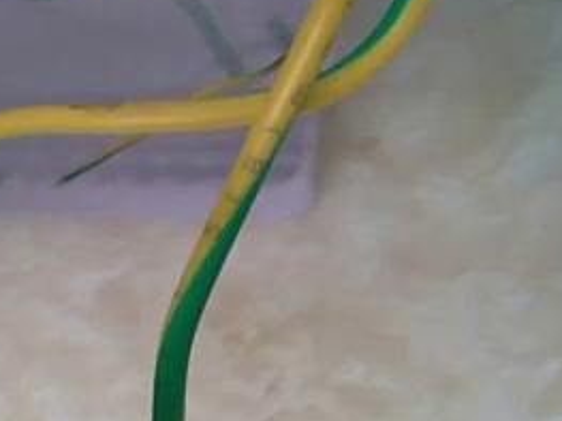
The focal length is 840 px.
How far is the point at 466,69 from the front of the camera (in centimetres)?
33.9

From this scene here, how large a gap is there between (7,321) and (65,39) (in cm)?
12.4

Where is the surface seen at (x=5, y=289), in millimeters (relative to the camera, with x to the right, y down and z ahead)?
(-115, 33, 340)

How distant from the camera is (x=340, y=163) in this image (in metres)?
0.337

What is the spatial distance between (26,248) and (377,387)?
0.495 ft

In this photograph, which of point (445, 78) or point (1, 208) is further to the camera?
point (445, 78)

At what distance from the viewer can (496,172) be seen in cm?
33.0

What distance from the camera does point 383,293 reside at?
0.325 meters

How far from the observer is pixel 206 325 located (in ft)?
1.080

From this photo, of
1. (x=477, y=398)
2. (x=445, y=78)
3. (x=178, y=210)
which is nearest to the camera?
(x=178, y=210)

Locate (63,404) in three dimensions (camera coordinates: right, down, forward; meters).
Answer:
(-0.087, 0.077, 0.328)

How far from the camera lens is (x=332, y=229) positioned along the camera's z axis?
0.332 metres

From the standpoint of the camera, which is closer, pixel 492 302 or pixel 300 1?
pixel 492 302

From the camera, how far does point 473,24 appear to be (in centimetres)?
34.2

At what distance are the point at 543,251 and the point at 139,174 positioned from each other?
157 mm

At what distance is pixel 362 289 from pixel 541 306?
6.4 cm

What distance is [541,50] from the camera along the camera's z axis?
33.7 cm

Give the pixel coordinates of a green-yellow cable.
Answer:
(300,78)
